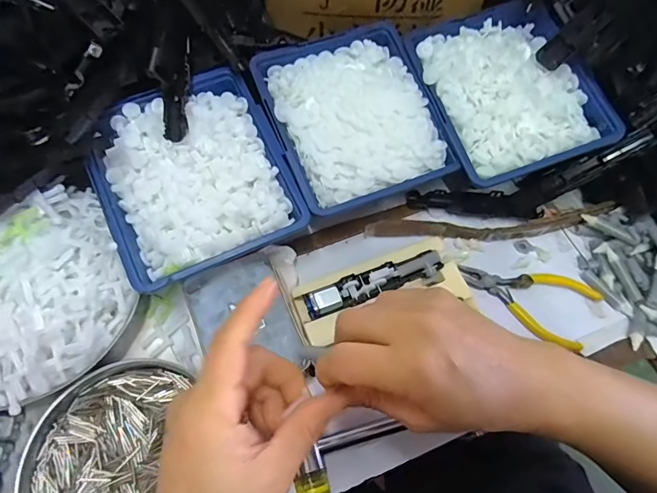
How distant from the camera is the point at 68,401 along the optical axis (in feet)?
1.026

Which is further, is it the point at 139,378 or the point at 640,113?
the point at 640,113

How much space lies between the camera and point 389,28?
0.408m

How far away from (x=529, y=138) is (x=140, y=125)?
12.82 inches

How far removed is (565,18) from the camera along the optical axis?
38.6 centimetres

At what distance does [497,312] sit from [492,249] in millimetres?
58

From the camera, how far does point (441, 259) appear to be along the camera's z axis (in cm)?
36.7

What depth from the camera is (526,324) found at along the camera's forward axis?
1.182 feet

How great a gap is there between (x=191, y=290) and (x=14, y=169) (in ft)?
0.523

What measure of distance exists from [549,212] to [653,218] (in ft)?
0.265

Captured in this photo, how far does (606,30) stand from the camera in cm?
37.8

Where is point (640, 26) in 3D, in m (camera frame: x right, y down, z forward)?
(0.270, -0.191, 0.373)

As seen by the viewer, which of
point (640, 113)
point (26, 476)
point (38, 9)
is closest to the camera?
point (26, 476)

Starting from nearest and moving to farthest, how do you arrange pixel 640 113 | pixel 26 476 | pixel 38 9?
pixel 26 476 → pixel 38 9 → pixel 640 113

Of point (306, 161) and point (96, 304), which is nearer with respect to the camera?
point (96, 304)

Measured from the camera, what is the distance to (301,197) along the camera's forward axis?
0.349m

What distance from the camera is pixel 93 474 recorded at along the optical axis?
29.9 centimetres

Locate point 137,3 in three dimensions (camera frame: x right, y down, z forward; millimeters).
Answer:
(-161, -205, 362)

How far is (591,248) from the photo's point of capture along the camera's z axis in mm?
395

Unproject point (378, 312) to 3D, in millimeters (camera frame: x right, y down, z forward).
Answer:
(28, 37, 242)

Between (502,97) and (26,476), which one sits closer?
(26,476)

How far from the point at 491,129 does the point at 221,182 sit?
23.7 centimetres

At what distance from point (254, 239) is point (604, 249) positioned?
301 millimetres
